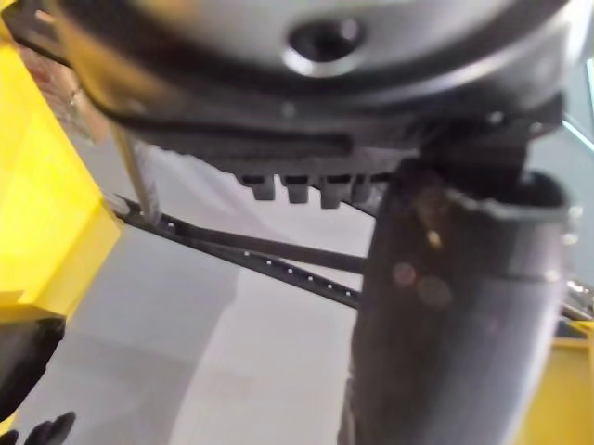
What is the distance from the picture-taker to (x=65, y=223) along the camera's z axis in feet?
1.117

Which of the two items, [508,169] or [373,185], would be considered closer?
[508,169]

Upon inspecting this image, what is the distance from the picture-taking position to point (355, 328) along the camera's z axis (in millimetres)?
69

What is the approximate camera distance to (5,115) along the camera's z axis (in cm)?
18.5

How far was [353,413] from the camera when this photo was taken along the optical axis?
6.7cm

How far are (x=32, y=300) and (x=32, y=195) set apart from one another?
0.488 feet

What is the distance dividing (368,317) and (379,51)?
0.051 m

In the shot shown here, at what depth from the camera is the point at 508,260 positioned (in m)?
0.044

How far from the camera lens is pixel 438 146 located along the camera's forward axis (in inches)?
2.05

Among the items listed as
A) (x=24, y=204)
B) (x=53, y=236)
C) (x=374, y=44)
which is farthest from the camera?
(x=53, y=236)

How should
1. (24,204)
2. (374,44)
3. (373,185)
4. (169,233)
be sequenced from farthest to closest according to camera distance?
(169,233) > (24,204) > (373,185) > (374,44)

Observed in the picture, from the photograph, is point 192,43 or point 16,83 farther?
point 16,83

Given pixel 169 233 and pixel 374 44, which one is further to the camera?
pixel 169 233

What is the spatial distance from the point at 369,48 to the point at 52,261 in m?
0.446

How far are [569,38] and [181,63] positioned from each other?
6.0 cm

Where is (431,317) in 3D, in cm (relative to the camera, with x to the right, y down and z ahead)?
(2.2, 1.4, 5.0)

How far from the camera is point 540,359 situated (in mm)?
46

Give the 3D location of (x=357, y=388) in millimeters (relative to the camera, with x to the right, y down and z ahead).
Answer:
(12, 36, 66)

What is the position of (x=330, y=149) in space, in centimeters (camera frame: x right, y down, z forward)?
(0.5, -1.9, 5.8)

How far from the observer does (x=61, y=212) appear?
1.059 ft

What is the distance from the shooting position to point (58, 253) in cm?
35.2

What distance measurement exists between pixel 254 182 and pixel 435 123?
0.060 m

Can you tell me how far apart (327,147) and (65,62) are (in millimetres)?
208
